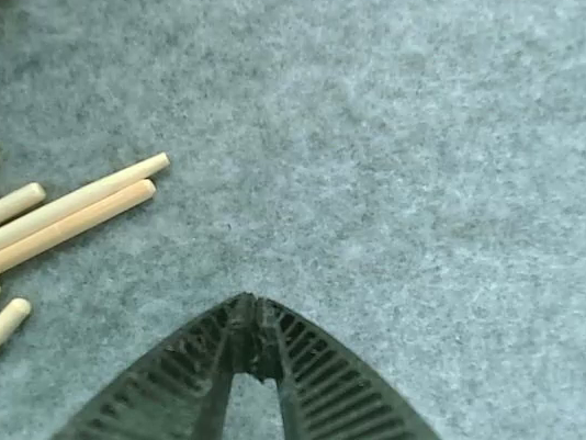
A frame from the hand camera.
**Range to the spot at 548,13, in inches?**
about 6 inches

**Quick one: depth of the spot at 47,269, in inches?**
about 5 inches

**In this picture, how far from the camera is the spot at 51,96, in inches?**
about 6 inches

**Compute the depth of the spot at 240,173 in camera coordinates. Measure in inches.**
about 6 inches

